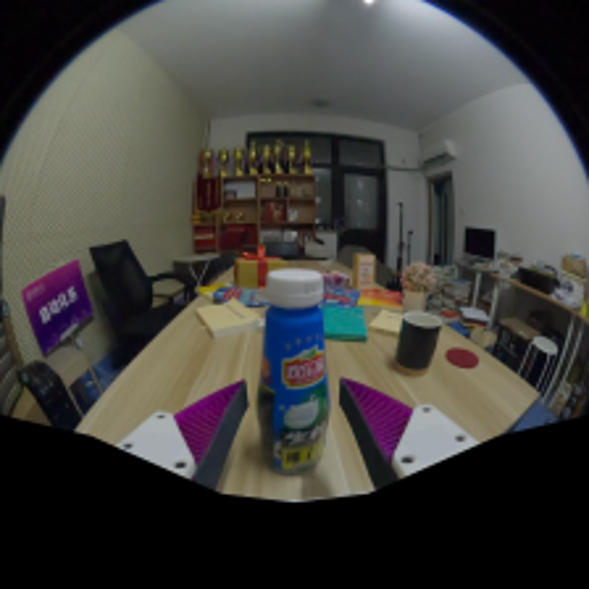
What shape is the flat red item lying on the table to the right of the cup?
Round, like a disc.
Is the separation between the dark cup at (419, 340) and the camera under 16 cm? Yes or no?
no
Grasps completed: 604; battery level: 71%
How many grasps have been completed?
604 grasps
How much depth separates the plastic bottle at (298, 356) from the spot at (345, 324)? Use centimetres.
Depth difference is 43.1 cm.
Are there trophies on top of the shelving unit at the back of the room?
Yes, there are.
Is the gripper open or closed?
The gripper is open, with its two fingers spread apart.
